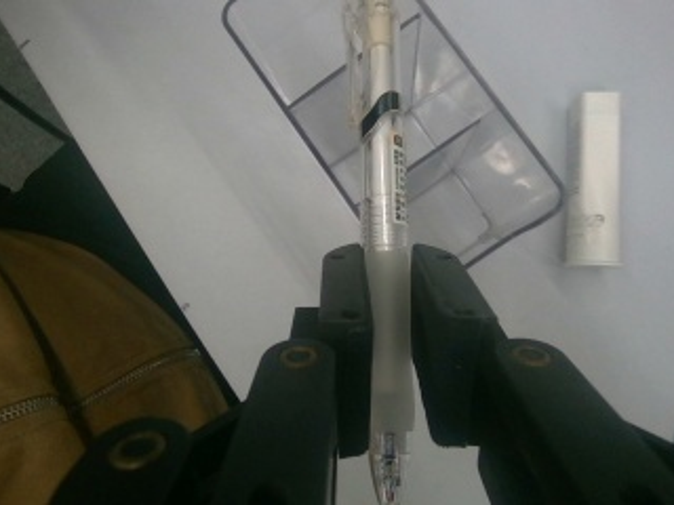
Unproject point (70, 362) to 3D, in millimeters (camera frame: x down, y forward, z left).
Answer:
(68, 279, 164)

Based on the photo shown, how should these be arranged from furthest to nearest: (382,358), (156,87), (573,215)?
(156,87) > (573,215) > (382,358)

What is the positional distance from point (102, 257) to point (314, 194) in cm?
21.3

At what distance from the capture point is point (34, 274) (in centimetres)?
30.7

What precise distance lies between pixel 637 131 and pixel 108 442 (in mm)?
281

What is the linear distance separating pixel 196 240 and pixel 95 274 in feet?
0.411

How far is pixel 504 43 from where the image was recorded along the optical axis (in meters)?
0.253

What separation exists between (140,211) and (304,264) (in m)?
0.103

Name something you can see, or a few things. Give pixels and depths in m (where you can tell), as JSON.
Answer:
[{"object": "short white cap-like tube", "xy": [592, 179], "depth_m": 0.224}, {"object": "clear pen", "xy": [386, 211]}]

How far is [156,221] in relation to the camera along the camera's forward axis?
0.268 meters

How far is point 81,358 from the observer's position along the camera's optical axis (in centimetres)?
28.5

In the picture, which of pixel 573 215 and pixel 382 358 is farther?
pixel 573 215

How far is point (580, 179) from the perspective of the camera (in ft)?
0.749

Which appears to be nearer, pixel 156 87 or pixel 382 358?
pixel 382 358

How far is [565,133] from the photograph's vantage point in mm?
248

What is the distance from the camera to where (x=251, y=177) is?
0.866ft

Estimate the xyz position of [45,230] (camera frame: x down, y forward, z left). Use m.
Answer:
(-0.019, 0.382, 0.245)

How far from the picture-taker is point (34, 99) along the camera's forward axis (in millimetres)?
957
